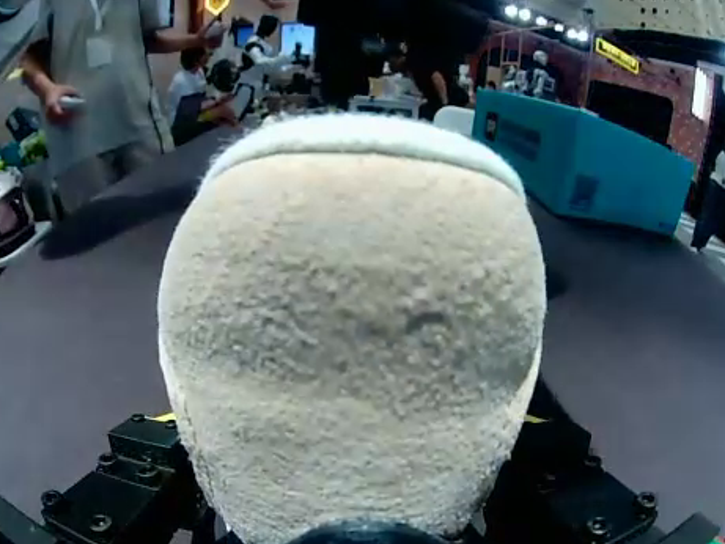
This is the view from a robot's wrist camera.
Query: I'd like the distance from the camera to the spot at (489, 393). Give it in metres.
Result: ~0.058 m
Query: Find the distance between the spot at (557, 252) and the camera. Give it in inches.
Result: ~11.3 in
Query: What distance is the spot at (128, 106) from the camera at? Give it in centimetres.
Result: ~65.9 cm
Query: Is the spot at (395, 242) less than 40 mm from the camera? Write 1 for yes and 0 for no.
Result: 0
